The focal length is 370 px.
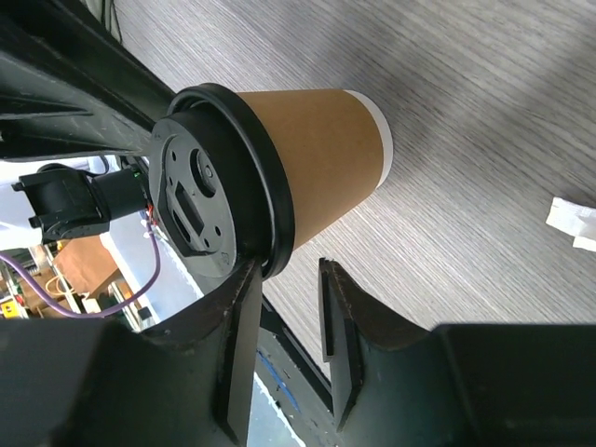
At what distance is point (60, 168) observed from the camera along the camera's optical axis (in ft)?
1.496

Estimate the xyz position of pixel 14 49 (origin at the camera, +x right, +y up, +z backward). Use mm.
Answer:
(-105, 64, -133)

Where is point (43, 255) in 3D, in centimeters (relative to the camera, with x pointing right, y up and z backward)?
(-246.2, -31.2, -346.9)

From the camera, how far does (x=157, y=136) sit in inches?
6.06

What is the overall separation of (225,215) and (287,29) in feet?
0.469

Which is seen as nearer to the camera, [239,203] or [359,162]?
[239,203]

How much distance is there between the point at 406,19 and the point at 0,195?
449mm

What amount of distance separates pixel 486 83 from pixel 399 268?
113mm

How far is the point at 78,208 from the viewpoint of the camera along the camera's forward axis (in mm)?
440

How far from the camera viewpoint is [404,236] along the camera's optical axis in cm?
20.8

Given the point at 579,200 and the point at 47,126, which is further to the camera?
the point at 47,126

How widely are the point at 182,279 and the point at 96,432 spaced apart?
0.564 metres

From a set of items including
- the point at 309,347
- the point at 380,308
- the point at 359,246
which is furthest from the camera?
the point at 309,347

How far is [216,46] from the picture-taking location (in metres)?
0.278

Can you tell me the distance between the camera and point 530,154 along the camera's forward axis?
144 mm

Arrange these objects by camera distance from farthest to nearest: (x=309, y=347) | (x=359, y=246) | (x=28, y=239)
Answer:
(x=28, y=239) > (x=309, y=347) > (x=359, y=246)

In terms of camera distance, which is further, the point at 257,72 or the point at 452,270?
the point at 257,72

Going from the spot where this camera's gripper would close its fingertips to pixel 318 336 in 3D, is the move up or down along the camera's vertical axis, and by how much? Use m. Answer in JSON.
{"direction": "down", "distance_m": 0.082}

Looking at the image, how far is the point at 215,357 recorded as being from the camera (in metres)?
0.063

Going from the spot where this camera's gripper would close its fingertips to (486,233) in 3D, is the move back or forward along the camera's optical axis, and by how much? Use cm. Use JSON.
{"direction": "forward", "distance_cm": 2.1}

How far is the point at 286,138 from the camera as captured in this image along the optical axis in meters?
0.138

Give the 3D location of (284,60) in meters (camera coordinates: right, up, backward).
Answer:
(-0.009, 0.102, -0.229)

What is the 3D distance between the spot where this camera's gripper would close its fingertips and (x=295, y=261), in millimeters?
157

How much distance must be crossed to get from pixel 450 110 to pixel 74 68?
0.527 ft

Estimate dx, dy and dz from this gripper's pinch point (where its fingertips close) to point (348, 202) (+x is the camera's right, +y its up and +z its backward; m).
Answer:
(0.026, 0.028, -0.020)

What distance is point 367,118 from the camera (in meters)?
0.178

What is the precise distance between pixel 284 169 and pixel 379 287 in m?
0.135
